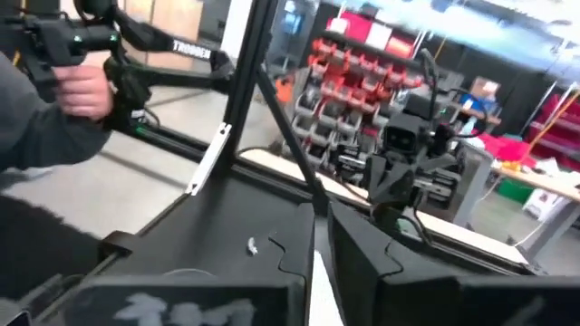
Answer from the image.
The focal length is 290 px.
**Question:** Estimate the distance that separates pixel (465, 40) and pixel (485, 66). In inches, please.
**Answer:** Approx. 18.5 inches.

**Question:** At what distance from the camera does pixel (457, 210) appear (inches)?
**Answer:** Approx. 45.2 inches.

**Question:** What's the z-distance of pixel (340, 210) from the camera (inches)?
**Answer:** Approx. 3.8 inches.

**Question:** From the camera, how far is pixel (362, 267) (inches)?
**Answer:** Approx. 2.7 inches.

**Question:** How far from the camera would you say pixel (6, 219) is (inches)?
**Answer:** Approx. 24.0 inches.

**Question:** Pixel (69, 110) from pixel (340, 210), distance (inches)?
**Answer:** Approx. 23.2 inches.

